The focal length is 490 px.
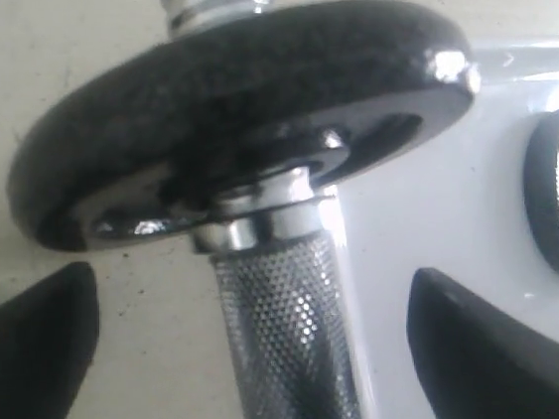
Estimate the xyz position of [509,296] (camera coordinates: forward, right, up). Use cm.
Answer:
(22.2, 10.2, -3.8)

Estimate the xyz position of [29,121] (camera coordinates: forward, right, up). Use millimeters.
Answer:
(125, -65, 23)

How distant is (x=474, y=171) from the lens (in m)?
0.215

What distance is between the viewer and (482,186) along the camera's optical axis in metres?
0.217

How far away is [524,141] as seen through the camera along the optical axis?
23.8cm

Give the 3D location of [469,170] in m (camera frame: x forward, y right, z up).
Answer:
(0.214, 0.082, 0.017)

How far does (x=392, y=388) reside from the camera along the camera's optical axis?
0.591 ft

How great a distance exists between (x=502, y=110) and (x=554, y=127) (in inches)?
1.15

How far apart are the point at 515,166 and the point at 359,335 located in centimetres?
11.9

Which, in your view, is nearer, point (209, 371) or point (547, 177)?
point (209, 371)

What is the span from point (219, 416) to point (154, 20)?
0.120 metres

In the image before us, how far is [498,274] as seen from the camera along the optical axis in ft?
0.717

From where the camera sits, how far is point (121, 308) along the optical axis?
0.134 meters

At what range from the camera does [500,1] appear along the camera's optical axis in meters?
0.238

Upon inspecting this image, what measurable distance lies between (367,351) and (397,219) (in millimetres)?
51

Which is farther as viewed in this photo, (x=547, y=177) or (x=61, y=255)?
(x=547, y=177)

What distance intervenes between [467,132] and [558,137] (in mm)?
53

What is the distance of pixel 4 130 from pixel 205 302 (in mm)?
72

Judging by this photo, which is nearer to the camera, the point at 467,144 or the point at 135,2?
the point at 135,2

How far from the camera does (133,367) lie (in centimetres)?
13.3

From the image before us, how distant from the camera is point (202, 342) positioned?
145 millimetres
